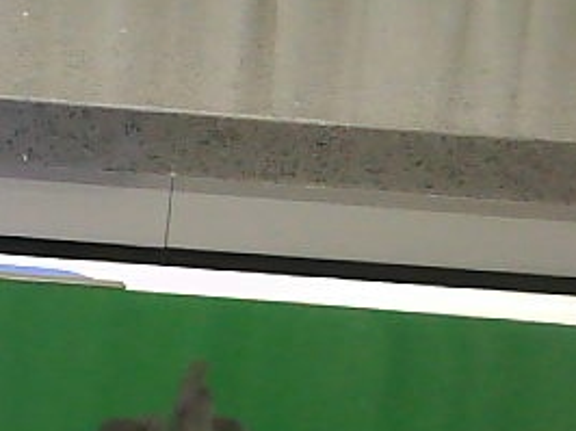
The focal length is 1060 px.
Operator: Compute the depth difference, pixel (x=542, y=170) minus pixel (x=267, y=380). I need it in cm. Leave out the unit.
Robot: 23.8
Operator: Compute the depth difference, pixel (x=321, y=295) minus pixel (x=470, y=373). I need it in cm. Leave out the unit.
Robot: 21.0
Operator: Compute the depth difference, pixel (x=234, y=135) minus pixel (x=61, y=377). I need it in cm. Leave out the unit.
Robot: 23.1
Operator: Quick check: how far is pixel (x=470, y=373) from pixel (x=267, y=380), in cm? Leave out the unit.
Robot: 7.9
Operator: What's the depth to pixel (x=100, y=304), in cm? Leave out the unit.
Robot: 41.9
